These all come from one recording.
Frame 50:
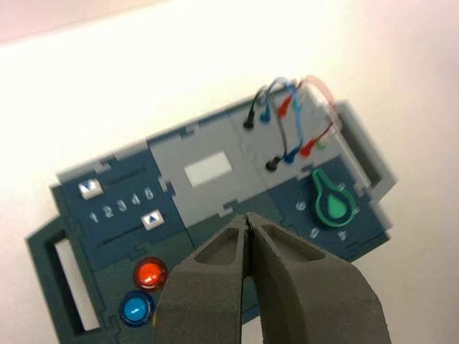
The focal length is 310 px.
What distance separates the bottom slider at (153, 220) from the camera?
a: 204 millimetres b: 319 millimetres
b
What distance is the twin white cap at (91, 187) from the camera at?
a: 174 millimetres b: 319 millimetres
b
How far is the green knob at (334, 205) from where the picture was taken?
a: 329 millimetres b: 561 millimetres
a
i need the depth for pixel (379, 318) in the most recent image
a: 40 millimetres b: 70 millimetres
b
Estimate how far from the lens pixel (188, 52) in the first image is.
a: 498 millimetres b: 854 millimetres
a
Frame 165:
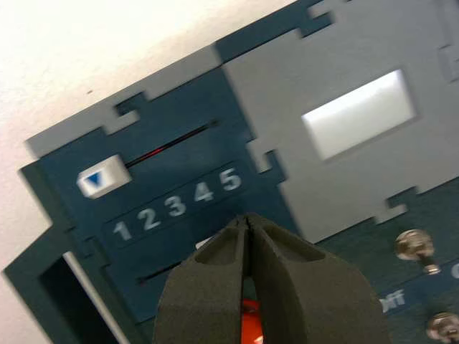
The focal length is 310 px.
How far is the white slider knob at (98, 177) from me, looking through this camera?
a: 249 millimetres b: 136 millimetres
b
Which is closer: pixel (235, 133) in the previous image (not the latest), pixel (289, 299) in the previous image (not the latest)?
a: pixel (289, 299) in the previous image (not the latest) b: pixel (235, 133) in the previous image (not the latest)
a
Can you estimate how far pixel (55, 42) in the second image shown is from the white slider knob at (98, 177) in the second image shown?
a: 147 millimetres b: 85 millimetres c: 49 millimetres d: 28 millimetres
a
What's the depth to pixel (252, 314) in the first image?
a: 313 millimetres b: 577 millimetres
a
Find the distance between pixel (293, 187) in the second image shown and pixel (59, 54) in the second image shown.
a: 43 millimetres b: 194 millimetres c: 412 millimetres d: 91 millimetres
b
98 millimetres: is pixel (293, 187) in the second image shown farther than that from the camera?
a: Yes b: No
a
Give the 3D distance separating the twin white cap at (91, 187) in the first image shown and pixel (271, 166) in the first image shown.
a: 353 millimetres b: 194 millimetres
b
